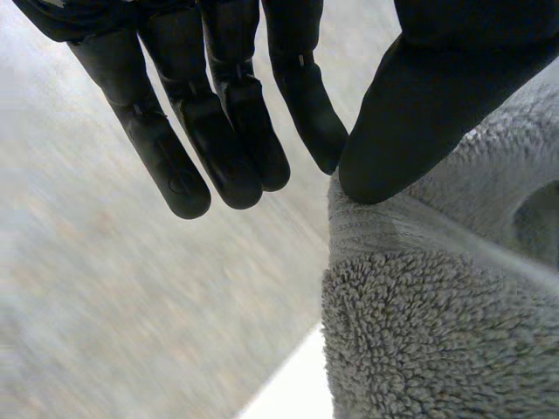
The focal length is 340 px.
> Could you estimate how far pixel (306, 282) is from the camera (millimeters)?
649 mm
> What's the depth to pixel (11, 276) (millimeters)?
541 mm
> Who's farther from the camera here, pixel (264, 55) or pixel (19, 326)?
pixel (264, 55)
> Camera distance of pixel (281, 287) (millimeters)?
637 mm
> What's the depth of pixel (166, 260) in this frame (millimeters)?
596 mm
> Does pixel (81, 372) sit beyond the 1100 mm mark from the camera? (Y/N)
N
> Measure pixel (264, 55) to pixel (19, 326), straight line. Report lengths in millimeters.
641 mm
